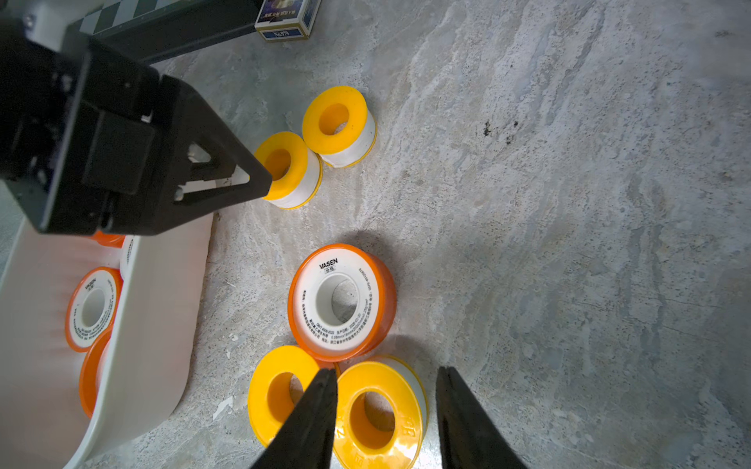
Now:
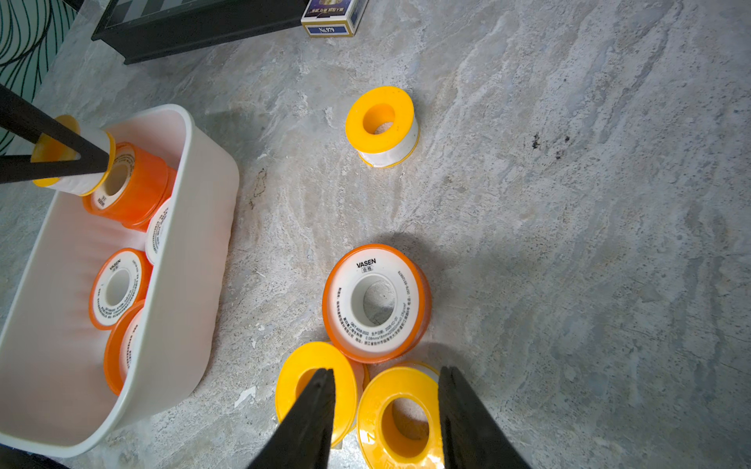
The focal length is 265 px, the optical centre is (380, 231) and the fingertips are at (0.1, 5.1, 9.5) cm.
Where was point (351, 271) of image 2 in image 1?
[314, 273]
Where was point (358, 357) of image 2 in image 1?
[324, 356]
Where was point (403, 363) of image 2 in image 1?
[370, 358]
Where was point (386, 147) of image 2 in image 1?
[342, 147]
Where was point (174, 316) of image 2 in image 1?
[144, 335]
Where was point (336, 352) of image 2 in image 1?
[304, 354]
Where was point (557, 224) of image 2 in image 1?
[510, 207]
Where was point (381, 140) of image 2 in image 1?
[338, 140]
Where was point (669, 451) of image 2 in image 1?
[621, 415]
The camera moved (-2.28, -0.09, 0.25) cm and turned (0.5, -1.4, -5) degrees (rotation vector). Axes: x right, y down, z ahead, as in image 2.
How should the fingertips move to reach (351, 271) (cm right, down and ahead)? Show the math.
Same point in image 1: (314, 273)
Lens distortion: small
With the camera's turn undone = (314, 273) rotated by (-0.5, 1.4, 5) degrees = (317, 270)
Parallax in x = 317 - 351 = -34 px
Pixels from centre = 317 - 380 = -63 px
Depth = (focal length * move right - pixels from centre * move ahead) / parallax = (265 * (-2.28) - (-63) * 0.25) / (-34) = (-604.2 - (-15.75)) / (-34) = -588.45 / (-34) = 17.3 cm
Right of the camera ≈ -1.9 cm
Down from the camera ≈ 2.4 cm
Offset = (right, down, depth) - fingertips = (-1.9, 2.4, 17.3) - (0.1, 5.1, 9.5) = (-2.0, -2.7, 7.8) cm
Would the fingertips close on that exact spot? no
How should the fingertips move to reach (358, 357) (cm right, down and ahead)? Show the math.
Same point in image 1: (324, 356)
Lens distortion: small
With the camera's turn undone = (324, 356) rotated by (-0.5, 1.4, 5) degrees = (320, 353)
Parallax in x = 320 - 358 = -38 px
Pixels from centre = 320 - 380 = -60 px
Depth = (focal length * move right - pixels from centre * move ahead) / parallax = (265 * (-2.28) - (-60) * 0.25) / (-38) = (-604.2 - (-15)) / (-38) = -589.2 / (-38) = 15.5 cm
Right of the camera ≈ -1.3 cm
Down from the camera ≈ 6.9 cm
Offset = (right, down, depth) - fingertips = (-1.3, 6.9, 15.5) - (0.1, 5.1, 9.5) = (-1.4, 1.8, 6.0) cm
Would the fingertips close on that exact spot? no
